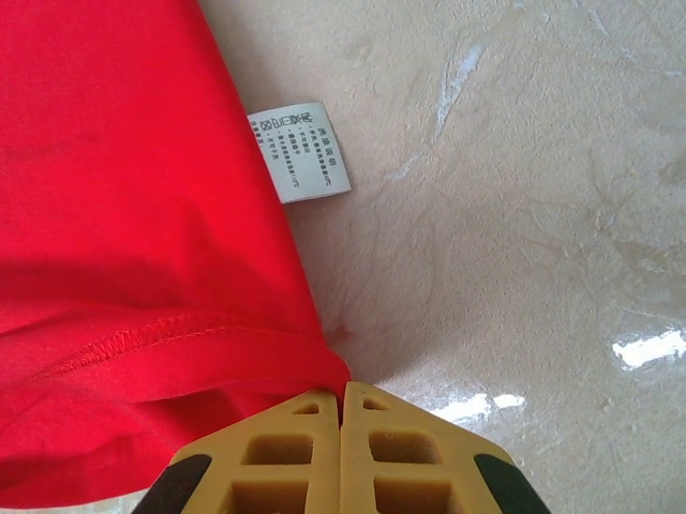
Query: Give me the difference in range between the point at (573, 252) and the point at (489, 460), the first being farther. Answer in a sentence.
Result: The difference in camera distance, the point at (573, 252) minus the point at (489, 460), is 0.054 metres.
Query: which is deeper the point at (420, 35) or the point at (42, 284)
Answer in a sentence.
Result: Between the point at (420, 35) and the point at (42, 284), the object deeper in the scene is the point at (42, 284).
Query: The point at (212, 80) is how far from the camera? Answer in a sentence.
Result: Relative to the camera, the point at (212, 80) sits at a depth of 0.145 metres.
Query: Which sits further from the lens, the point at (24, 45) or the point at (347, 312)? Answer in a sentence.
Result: Seen from the camera, of the point at (347, 312) and the point at (24, 45) the further one is the point at (24, 45).
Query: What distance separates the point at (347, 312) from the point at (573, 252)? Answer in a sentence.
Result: The actual distance between the point at (347, 312) and the point at (573, 252) is close to 0.069 metres.
